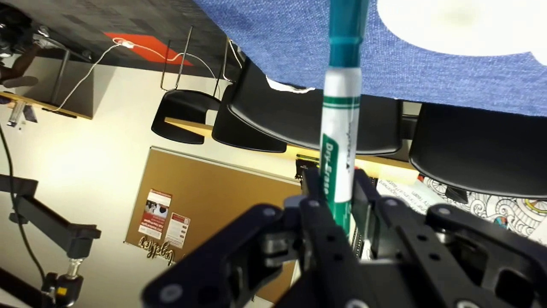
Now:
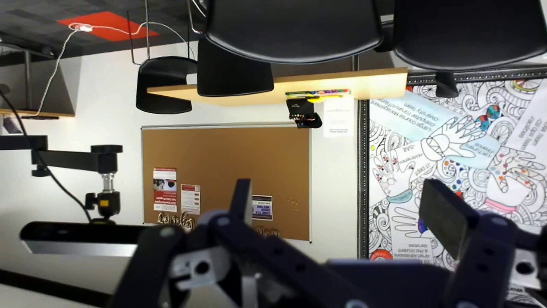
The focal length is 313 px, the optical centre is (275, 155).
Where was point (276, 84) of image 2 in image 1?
[289, 146]
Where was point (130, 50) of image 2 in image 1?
[162, 73]
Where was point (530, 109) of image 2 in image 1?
[539, 231]
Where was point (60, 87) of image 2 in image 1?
[87, 90]
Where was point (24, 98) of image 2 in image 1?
[50, 92]
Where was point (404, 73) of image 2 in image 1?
[416, 170]
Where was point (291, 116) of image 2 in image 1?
[297, 176]
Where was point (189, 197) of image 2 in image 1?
[177, 228]
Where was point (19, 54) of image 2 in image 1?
[60, 51]
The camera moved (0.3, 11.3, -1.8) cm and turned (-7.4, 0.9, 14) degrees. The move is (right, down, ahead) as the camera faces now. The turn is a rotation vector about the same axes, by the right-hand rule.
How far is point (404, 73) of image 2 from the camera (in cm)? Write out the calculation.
Match in image 1: (416, 170)
Lens distortion: small
Corrected for the turn = (416, 170) rotated by (7.4, -0.9, -14) degrees = (406, 96)
Parallax in y = 96 - 73 = 23 px
Pixels from centre = 96 - 155 = -59 px
Depth = (focal length · move down - pixels from centre · move ahead) / parallax = (313 · 11.3 - (-59) · (-1.8)) / 23 = (3536.9 - 106.2) / 23 = 3430.7 / 23 = 149.2 cm
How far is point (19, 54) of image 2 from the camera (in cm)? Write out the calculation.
Match in image 1: (60, 51)
Lens distortion: small
Corrected for the turn = (60, 51) rotated by (7.4, -0.9, -14) degrees = (19, 63)
Parallax in y = 63 - 54 = 9 px, too small to triangulate
Depth by eye ≈ 388.3 cm
